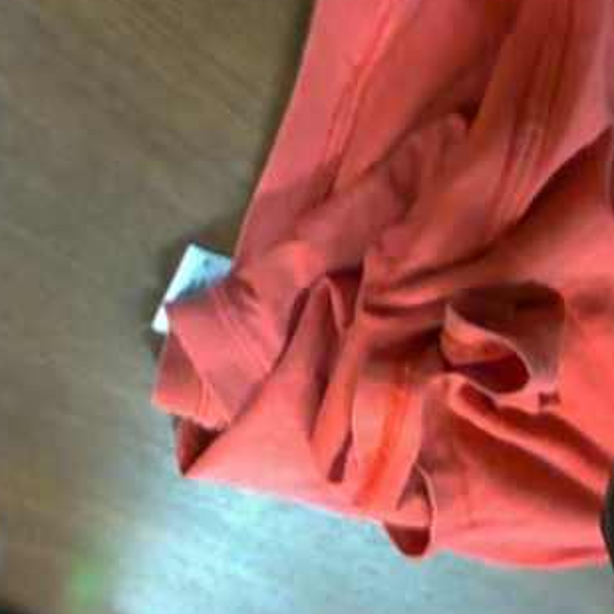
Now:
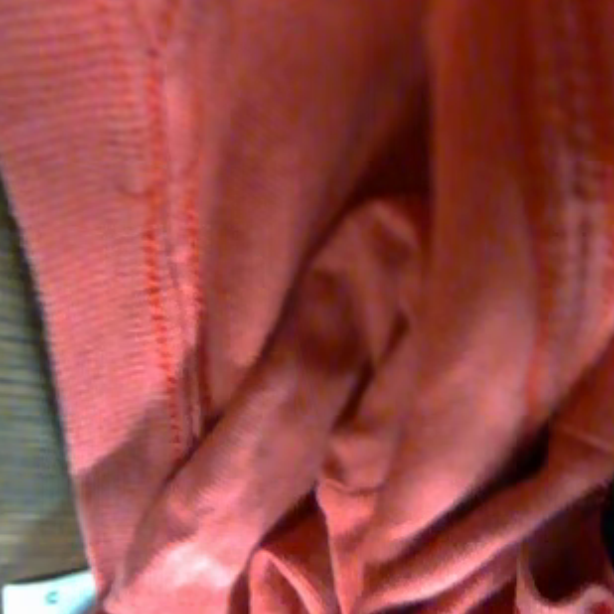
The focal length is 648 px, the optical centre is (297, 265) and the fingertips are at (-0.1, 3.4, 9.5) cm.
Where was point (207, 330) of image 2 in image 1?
[347, 149]
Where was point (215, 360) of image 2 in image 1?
[345, 165]
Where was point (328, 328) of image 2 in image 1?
[404, 171]
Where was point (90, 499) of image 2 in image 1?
[256, 211]
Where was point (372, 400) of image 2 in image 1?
[411, 213]
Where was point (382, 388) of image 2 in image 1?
[418, 206]
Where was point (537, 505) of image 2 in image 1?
[470, 278]
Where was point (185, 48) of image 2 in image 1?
[402, 12]
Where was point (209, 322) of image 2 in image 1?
[350, 145]
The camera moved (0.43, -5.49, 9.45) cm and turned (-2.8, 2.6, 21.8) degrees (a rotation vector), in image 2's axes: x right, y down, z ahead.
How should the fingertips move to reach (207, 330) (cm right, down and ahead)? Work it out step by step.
In image 1: (347, 149)
Lens distortion: small
Corrected for the turn = (347, 149) rotated by (2.8, -2.6, -21.8) degrees = (266, 112)
Parallax in y = 112 - 330 = -218 px
Pixels from centre = 112 - 265 = -153 px
Depth = (focal length * move down - pixels from centre * move ahead) / parallax = (648 * (-5.49) - (-153) * 9.45) / (-218) = (-3557.52 - (-1445.85)) / (-218) = -2111.67 / (-218) = 9.7 cm
Right of the camera = (x - centre x) * depth / focal length = (207 - 297) * 9.7 / 648 = -1.3 cm
Down from the camera = (y - centre y) * depth / focal length = (330 - 265) * 9.7 / 648 = 1.0 cm
From the fingertips = (right, down, depth) - fingertips = (-1.3, 1.0, 9.7) - (-0.1, 3.4, 9.5) = (-1.2, -2.4, 0.2) cm
If I closed now, would that point be between the fingertips? no
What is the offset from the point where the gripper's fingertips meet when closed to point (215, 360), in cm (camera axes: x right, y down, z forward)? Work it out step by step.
In image 1: (345, 165)
Lens distortion: small
Corrected for the turn = (345, 165) rotated by (2.8, -2.6, -21.8) degrees = (270, 128)
Parallax in y = 128 - 360 = -232 px
Pixels from centre = 128 - 265 = -137 px
Depth = (focal length * move down - pixels from centre * move ahead) / parallax = (648 * (-5.49) - (-137) * 9.45) / (-232) = (-3557.52 - (-1294.65)) / (-232) = -2262.87 / (-232) = 9.8 cm
Right of the camera = (x - centre x) * depth / focal length = (215 - 297) * 9.8 / 648 = -1.2 cm
Down from the camera = (y - centre y) * depth / focal length = (360 - 265) * 9.8 / 648 = 1.4 cm
From the fingertips = (right, down, depth) - fingertips = (-1.2, 1.4, 9.8) - (-0.1, 3.4, 9.5) = (-1.1, -2.0, 0.3) cm
If I closed now, would that point be between the fingertips? maybe
